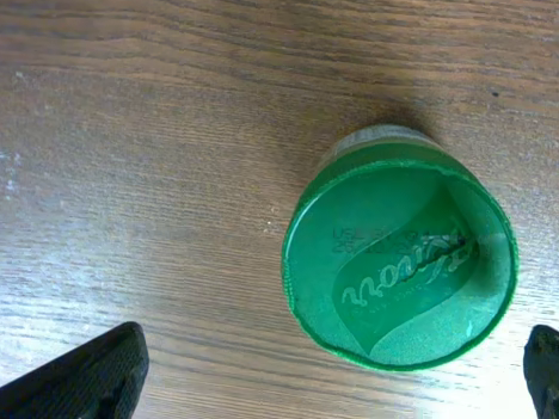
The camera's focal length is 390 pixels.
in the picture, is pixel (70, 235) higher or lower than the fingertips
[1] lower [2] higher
[2]
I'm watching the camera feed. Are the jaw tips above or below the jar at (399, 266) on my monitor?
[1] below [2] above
[1]
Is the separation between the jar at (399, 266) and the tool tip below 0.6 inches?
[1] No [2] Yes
[1]
